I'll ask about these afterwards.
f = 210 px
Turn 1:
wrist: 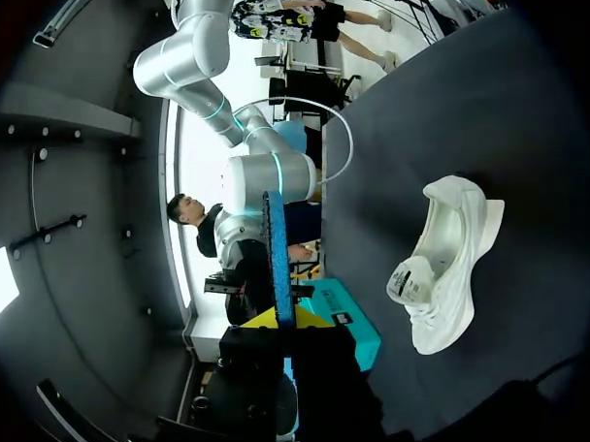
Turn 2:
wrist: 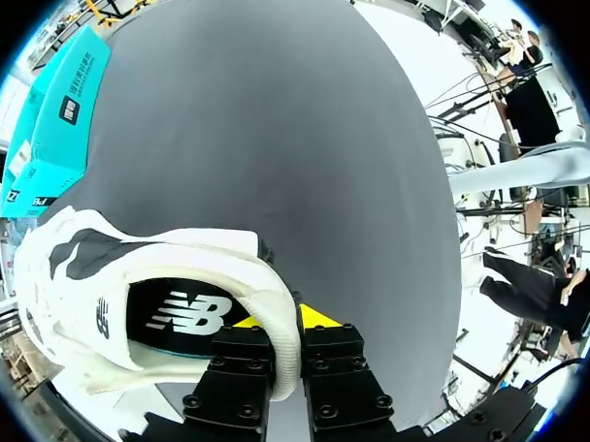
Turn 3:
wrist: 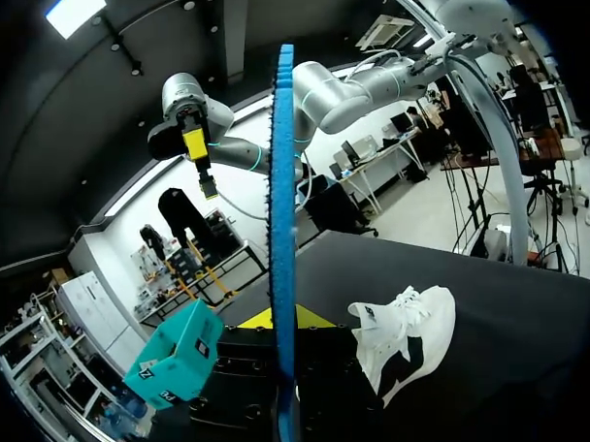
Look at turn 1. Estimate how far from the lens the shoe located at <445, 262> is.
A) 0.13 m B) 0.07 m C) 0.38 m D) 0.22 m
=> D)
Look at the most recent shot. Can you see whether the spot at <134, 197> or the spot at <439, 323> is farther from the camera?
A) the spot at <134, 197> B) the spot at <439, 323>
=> A)
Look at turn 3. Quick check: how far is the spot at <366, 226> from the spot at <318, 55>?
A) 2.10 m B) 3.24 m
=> B)
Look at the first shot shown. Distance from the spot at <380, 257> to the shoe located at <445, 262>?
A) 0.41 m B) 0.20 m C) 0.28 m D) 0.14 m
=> C)
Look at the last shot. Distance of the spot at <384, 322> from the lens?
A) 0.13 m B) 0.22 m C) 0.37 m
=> B)
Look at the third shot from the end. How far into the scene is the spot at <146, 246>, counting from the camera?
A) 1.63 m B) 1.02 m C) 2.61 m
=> C)
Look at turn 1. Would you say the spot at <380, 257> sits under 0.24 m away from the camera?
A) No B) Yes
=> A)
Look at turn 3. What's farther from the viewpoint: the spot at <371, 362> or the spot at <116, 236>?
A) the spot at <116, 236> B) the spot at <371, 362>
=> A)
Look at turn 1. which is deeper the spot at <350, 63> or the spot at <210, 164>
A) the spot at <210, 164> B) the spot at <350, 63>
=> A)
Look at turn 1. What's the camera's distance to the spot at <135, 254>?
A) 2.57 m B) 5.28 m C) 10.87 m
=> A)
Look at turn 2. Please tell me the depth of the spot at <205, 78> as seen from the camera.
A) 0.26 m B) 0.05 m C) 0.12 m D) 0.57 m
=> A)
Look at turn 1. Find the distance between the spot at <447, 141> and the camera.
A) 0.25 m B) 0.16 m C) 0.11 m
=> A)
